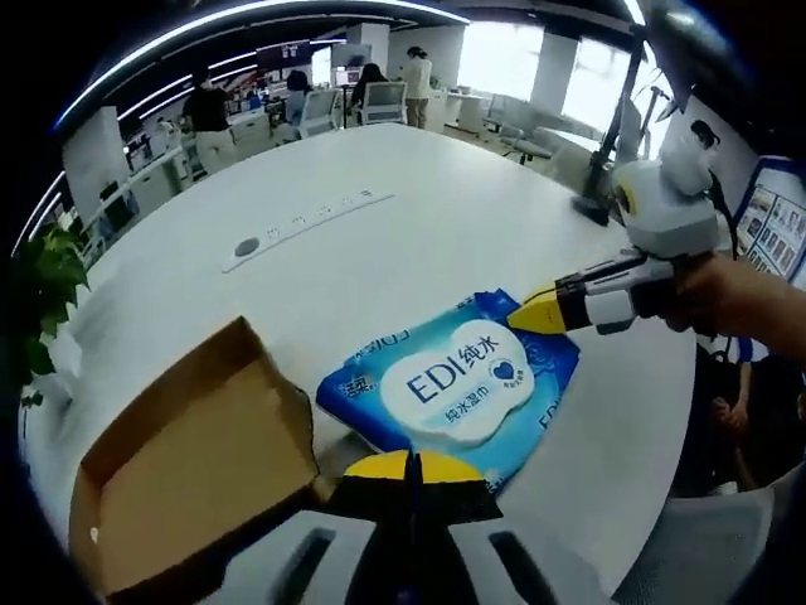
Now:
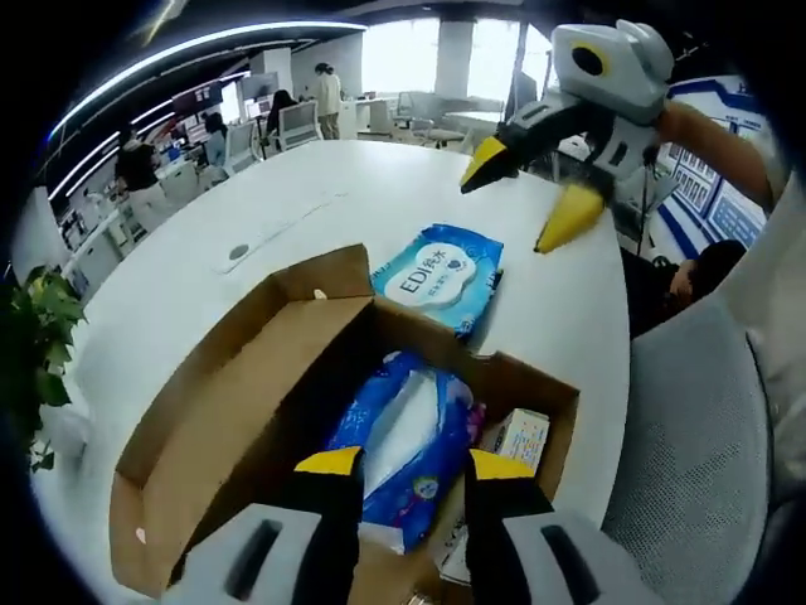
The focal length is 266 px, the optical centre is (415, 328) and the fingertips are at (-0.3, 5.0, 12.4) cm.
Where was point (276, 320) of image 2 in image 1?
[239, 382]
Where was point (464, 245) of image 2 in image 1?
[526, 340]
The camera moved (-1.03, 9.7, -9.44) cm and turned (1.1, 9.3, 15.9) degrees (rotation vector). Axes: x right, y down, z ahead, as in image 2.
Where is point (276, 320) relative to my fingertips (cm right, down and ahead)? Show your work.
Match in image 1: (239, 382)
Lens distortion: too large to triangulate
Depth ≈ 24.8 cm
Right of the camera ≈ -14.4 cm
Down from the camera ≈ -0.8 cm
From the fingertips = (right, down, depth) − fingertips = (-14.4, -0.8, 24.8) − (-0.3, 5.0, 12.4) = (-14.1, -5.8, 12.4) cm
Between the fingers? no
